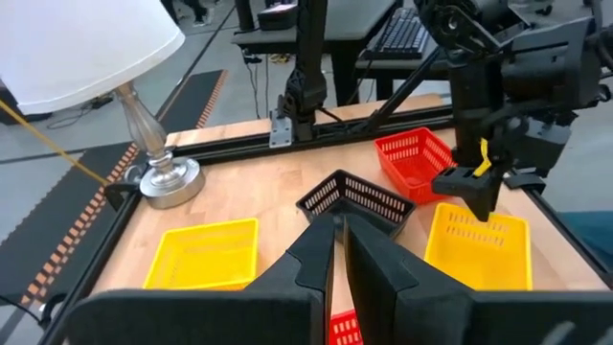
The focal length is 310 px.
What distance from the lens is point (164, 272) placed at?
0.45 meters

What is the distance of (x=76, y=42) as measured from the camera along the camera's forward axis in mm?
382

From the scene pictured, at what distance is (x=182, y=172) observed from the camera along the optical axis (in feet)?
2.09

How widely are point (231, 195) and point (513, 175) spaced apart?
519 mm

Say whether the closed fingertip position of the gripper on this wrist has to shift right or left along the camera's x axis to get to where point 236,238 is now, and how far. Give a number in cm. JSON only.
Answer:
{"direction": "left", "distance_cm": 12.6}

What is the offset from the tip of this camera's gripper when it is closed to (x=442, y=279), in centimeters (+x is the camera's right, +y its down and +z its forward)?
(1.6, 0.2, -4.8)

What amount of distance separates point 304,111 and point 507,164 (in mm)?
408

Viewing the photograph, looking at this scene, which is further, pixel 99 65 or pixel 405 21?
pixel 405 21

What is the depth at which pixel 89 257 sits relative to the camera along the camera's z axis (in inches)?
20.47

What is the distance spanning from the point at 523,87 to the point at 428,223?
255 millimetres

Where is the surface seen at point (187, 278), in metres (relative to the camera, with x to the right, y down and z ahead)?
(-0.185, 0.156, 0.470)

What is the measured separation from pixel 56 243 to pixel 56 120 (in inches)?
90.54

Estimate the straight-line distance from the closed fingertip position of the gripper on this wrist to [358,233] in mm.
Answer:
24

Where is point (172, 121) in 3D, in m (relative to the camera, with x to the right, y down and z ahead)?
(-1.219, -0.486, 2.769)

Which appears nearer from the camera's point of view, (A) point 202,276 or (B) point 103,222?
(A) point 202,276

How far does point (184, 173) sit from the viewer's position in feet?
2.09

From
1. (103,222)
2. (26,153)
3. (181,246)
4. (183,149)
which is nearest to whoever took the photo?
(181,246)

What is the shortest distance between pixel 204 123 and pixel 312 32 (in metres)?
2.31

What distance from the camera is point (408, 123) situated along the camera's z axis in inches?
27.65

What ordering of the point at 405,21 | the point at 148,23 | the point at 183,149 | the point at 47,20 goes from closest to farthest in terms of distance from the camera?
the point at 47,20, the point at 148,23, the point at 183,149, the point at 405,21

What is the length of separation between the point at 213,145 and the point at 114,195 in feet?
0.77

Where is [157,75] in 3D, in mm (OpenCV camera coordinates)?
(-1909, -1263, 3886)

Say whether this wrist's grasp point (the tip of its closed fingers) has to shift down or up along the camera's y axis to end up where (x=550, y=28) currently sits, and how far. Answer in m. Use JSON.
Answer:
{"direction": "up", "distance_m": 0.150}

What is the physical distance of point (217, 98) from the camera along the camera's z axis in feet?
9.87

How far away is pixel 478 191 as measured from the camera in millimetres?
315

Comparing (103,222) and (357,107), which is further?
(103,222)

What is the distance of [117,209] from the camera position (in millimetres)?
641
